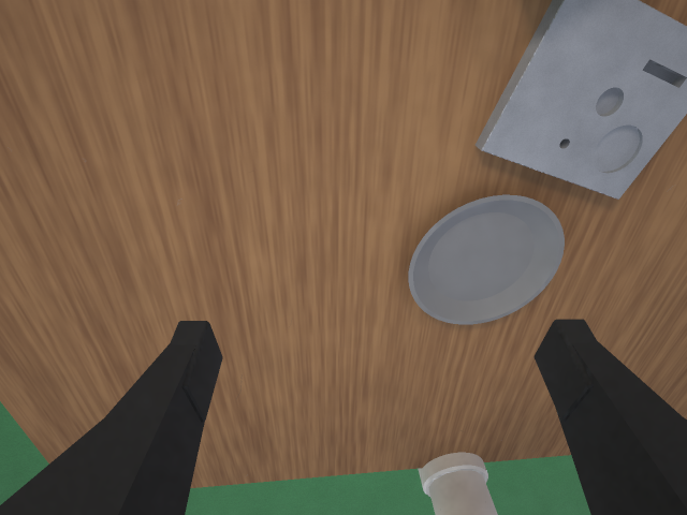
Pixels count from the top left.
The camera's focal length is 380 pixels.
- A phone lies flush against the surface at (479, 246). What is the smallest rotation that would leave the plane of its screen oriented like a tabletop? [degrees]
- 0°
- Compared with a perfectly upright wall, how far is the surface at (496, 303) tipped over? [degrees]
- 58°
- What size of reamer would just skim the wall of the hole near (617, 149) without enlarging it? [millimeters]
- 35 millimetres
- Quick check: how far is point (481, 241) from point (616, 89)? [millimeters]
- 135 millimetres
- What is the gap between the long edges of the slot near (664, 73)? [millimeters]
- 7 millimetres
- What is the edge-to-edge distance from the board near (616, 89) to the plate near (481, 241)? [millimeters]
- 20 millimetres
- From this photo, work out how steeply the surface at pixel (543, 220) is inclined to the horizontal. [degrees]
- 34°
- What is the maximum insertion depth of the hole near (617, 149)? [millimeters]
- 3 millimetres
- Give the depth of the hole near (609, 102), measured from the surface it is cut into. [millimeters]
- 5 millimetres
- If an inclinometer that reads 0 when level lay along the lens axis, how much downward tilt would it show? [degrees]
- 56°
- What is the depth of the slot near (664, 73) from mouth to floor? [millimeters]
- 7 millimetres
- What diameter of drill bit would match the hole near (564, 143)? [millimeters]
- 7 millimetres
